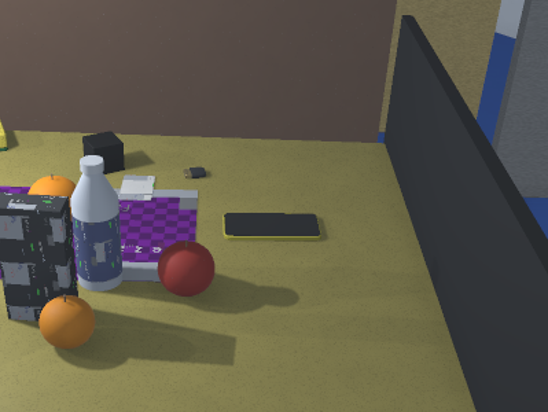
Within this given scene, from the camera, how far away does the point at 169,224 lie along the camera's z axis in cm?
123.8

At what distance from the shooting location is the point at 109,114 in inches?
66.39

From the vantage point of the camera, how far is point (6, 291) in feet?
3.243

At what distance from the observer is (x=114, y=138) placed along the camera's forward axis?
1377 millimetres

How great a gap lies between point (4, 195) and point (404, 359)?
1.762 feet

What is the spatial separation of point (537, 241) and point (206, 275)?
44.2 centimetres

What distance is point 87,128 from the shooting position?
1700 mm

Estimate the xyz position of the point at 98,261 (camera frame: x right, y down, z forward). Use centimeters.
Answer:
(-23.8, 7.5, 105.0)

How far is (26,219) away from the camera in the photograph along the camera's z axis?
0.934 metres

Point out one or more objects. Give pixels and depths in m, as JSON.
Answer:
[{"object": "cube", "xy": [106, 150], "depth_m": 1.353}, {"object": "phone", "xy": [271, 227], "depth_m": 1.235}]

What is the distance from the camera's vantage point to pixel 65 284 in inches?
38.59

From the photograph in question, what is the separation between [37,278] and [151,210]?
323 mm

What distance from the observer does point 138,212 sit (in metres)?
1.266

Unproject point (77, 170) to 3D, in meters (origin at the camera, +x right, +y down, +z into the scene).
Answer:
(-0.347, -0.061, 1.380)
